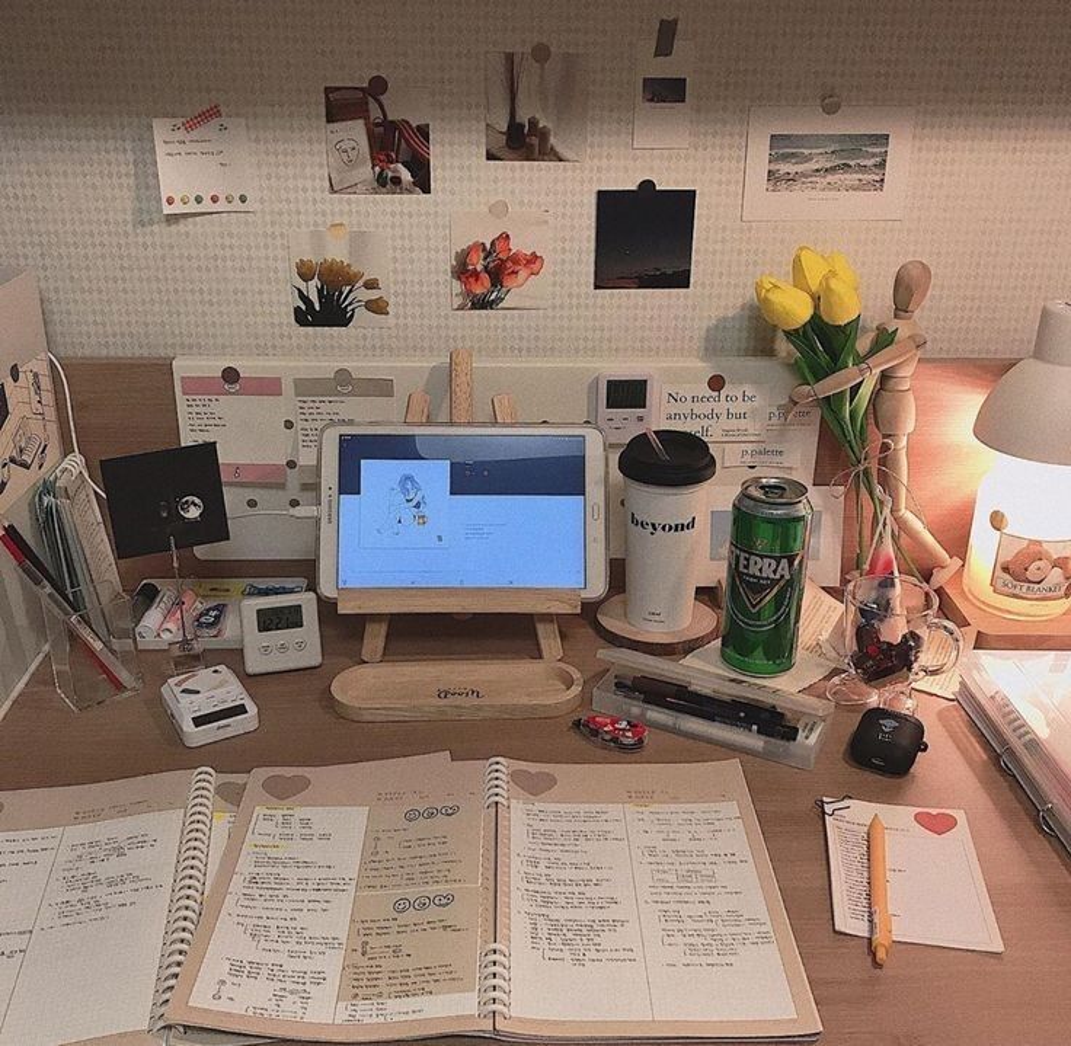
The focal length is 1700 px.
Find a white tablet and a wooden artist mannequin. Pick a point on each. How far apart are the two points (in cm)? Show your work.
White tablet: pixel (463, 506), depth ~ 140.6 cm
Wooden artist mannequin: pixel (897, 405), depth ~ 143.5 cm
Offset across the image ~ 37.5 cm
Depth offset = 143.5 - 140.6 = 2.9 cm
Straight-line distance = sqrt(offset across the image**2 + depth offset**2) = sqrt(37.5**2 + 2.9**2) = 37.6 cm
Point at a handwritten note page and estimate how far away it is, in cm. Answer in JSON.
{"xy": [351, 914], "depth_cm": 113.4}
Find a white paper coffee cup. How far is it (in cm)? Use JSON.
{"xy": [664, 528], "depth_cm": 138.8}
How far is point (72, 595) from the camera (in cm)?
136.7
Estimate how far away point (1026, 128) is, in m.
1.407
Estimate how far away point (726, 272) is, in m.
1.444
